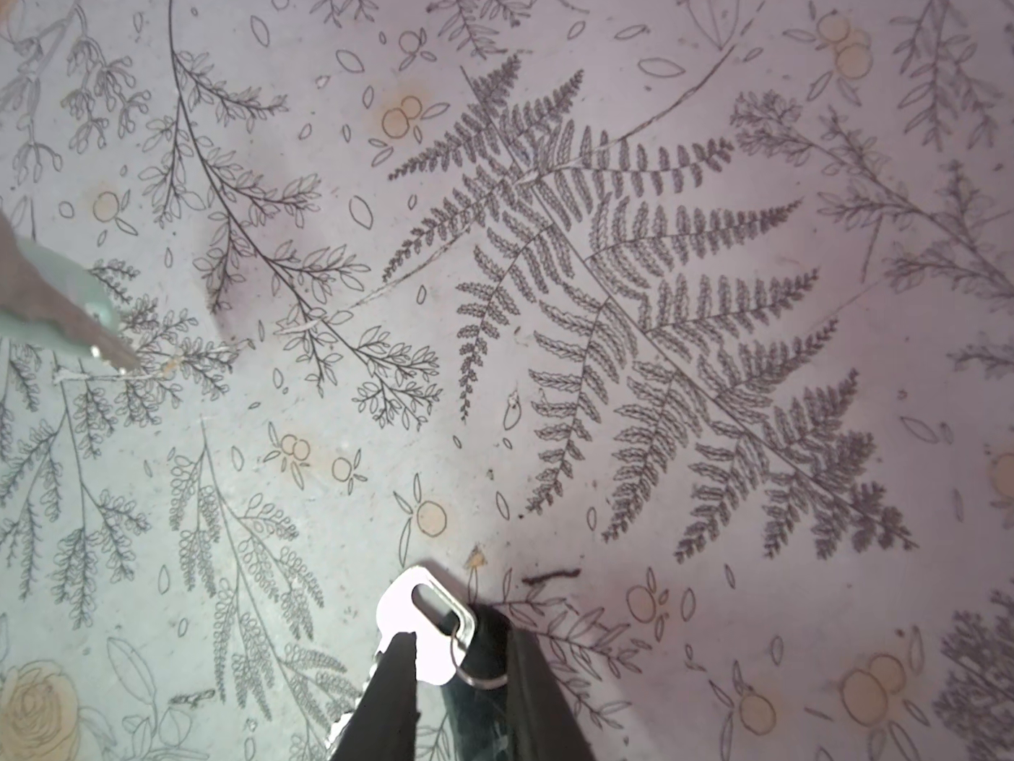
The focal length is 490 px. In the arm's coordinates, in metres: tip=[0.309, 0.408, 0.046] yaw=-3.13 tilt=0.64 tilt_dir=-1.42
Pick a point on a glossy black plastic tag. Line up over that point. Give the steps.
Glossy black plastic tag: at (474, 729)
Spot straight below the gripper: (468, 617)
Error right in the image ≈ 0.002 m
Error up in the image ≈ -0.024 m
Image right, in the arm's axes = (cos(yaw), sin(yaw)) = (cos(-3.13), sin(-3.13)) = (-1.000, -0.012)
Image up, in the arm's axes = (-sin(yaw), cos(yaw)) = (0.012, -1.000)
Move = error right × image right + error up × image up = 0.002 × (-1.000, -0.012) + (-0.024) × (0.012, -1.000) = (-0.002, 0.024) m
New position = tip + move = (0.309, 0.408) + (-0.002, 0.024) = (0.307, 0.432) m
Length of the move = √((-0.002)² + 0.024²) = 0.024 m
Lined up already (within 0.02 m)? 0.024 ≥ 0.02, so no
